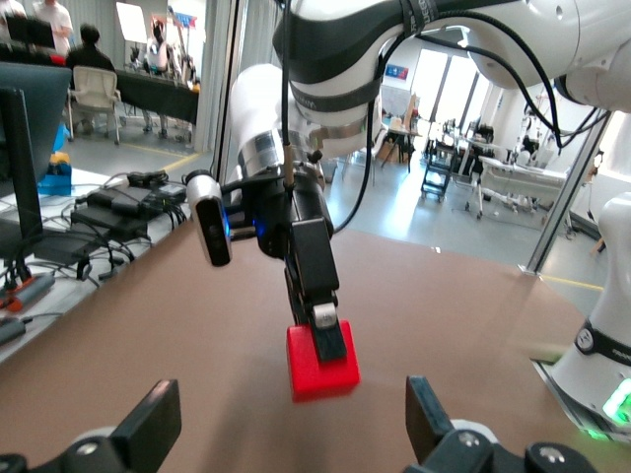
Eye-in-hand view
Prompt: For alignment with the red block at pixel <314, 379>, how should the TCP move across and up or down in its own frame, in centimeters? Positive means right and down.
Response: [0.6, 7.2]

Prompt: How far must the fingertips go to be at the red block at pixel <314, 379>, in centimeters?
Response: 17.5

